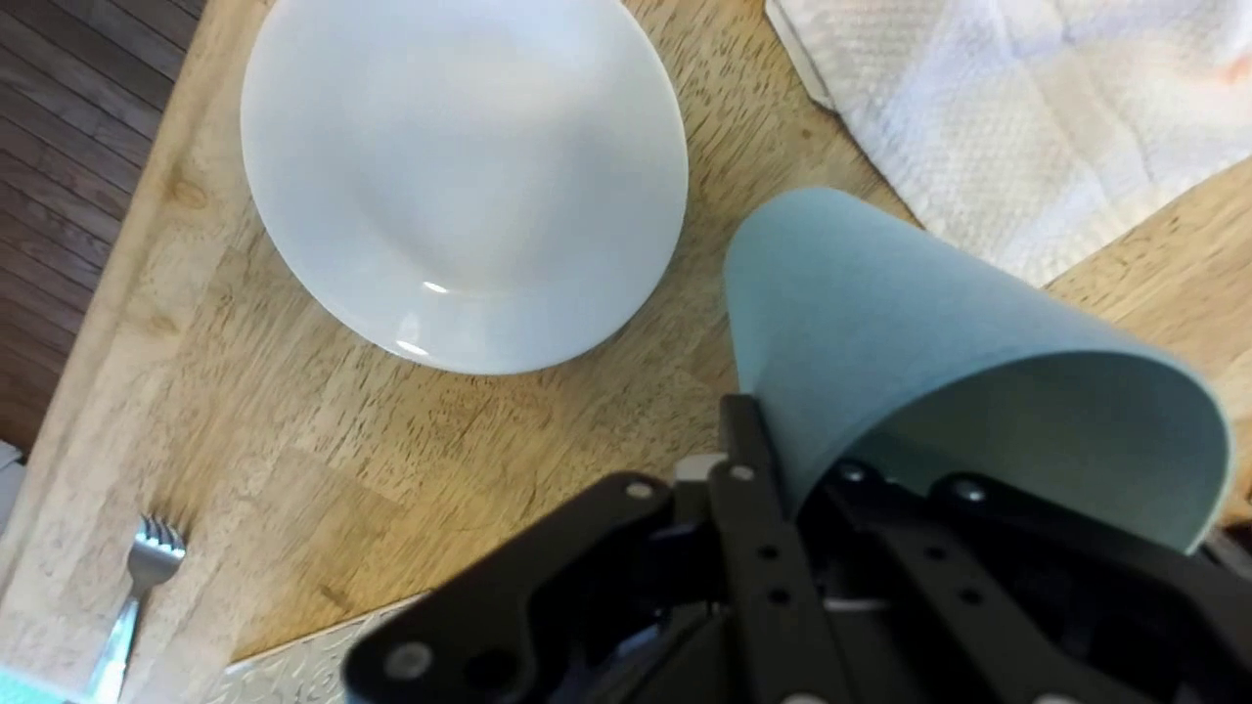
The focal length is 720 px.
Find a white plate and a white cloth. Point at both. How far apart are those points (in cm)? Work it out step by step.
White plate: at (470, 186), depth ≈ 29.8 cm
White cloth: at (1037, 127), depth ≈ 27.4 cm
Offset across the image ≈ 22.2 cm
Depth offset = 29.8 − 27.4 = 2.4 cm
Distance = √(offset across the image² + depth offset²) = √(22.2² + 2.4²) = 22.3 cm
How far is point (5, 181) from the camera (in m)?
1.313
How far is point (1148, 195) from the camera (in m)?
0.284
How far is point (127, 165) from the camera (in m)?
1.288
